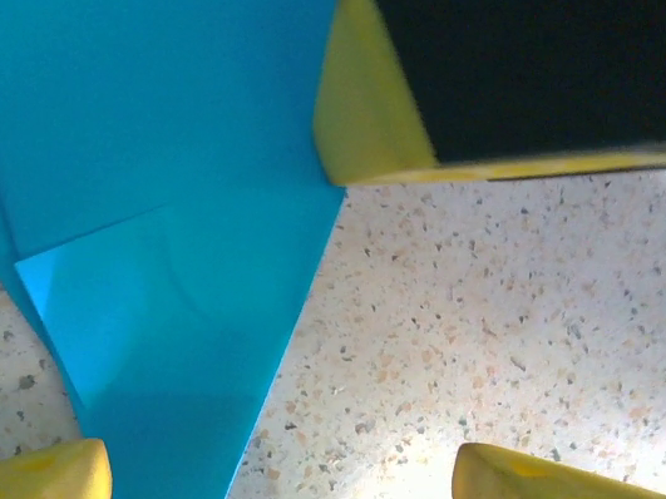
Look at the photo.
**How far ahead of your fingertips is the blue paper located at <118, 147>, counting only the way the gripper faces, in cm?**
6.6

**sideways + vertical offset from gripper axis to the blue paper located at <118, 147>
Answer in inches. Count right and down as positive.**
(-1.7, -1.9)

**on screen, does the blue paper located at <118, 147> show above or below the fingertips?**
above

